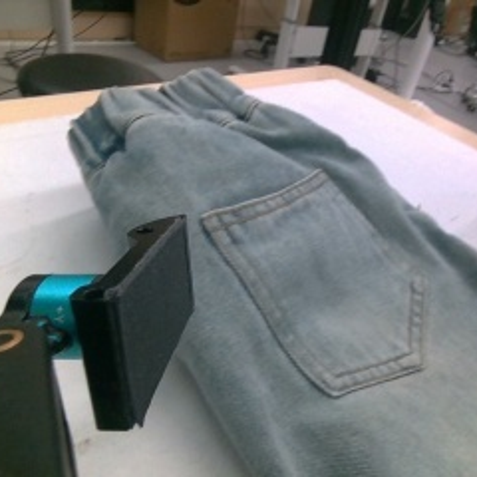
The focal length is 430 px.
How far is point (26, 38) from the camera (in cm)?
206.9
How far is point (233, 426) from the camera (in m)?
0.15
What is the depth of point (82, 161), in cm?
20.9
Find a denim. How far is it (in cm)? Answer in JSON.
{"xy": [362, 376], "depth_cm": 19.4}
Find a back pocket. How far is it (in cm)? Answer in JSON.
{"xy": [336, 293], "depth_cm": 21.3}
